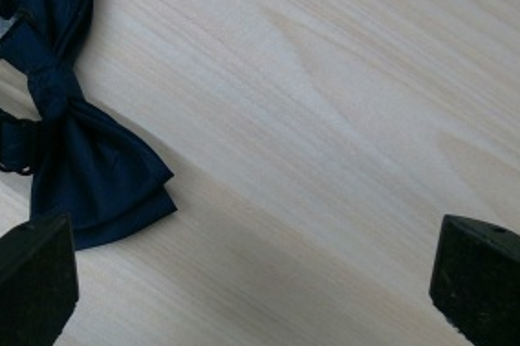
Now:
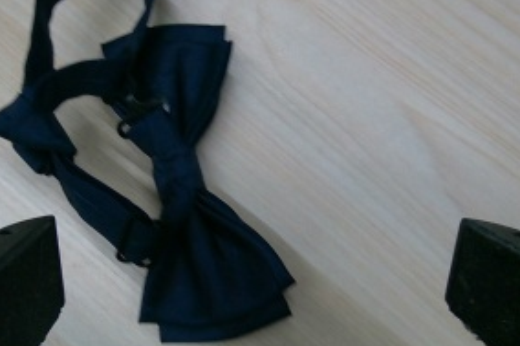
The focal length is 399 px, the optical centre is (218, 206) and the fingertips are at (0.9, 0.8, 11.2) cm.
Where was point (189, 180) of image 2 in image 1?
[61, 89]
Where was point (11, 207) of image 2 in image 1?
out of view
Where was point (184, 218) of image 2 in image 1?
[61, 126]
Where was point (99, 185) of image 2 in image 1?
out of view
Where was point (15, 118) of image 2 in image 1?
out of view
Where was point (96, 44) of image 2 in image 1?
out of view
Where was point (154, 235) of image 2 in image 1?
[26, 136]
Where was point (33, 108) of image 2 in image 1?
out of view
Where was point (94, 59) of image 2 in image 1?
out of view
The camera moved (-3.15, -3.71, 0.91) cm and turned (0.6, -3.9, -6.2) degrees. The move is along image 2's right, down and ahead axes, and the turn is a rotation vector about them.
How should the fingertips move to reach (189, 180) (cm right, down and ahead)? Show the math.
Match in image 1: (61, 89)
Lens distortion: small
Without the rotation = (61, 89) rotated by (-0.6, 3.9, 6.2) degrees = (105, 82)
Disparity in y = 82 − 180 = -98 px
Pixels from centre = 82 − 206 = -124 px
Depth = (focal length × move down − pixels from centre × move ahead) / disparity = (399 × (-3.71) − (-124) × 0.91) / (-98) = (-1480.29 − (-112.84)) / (-98) = -1367.45 / (-98) = 14.0 cm
Right of the camera = (x − centre x) × depth / focal length = (189 − 218) × 14.0 / 399 = -1.0 cm
Down from the camera = (y − centre y) × depth / focal length = (180 − 206) × 14.0 / 399 = -0.9 cm
Offset = (right, down, depth) − fingertips = (-1.0, -0.9, 14.0) − (0.9, 0.8, 11.2) = (-1.9, -1.7, 2.8) cm
Would closing now pinch that exact spot? no
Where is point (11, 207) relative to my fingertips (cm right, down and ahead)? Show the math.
Match in image 1: out of view, so can't triangulate
Estimated depth ≈ 15.3 cm
Right of the camera = (x − centre x) × depth / focal length = (11 − 218) × 15.3 / 399 = -7.9 cm
Down from the camera = (y − centre y) × depth / focal length = (207 − 206) × 15.3 / 399 = 0.0 cm
Offset = (right, down, depth) − fingertips = (-7.9, 0.0, 15.3) − (0.9, 0.8, 11.2) = (-8.8, -0.8, 4.1) cm
Would closing now pinch that exact spot? no
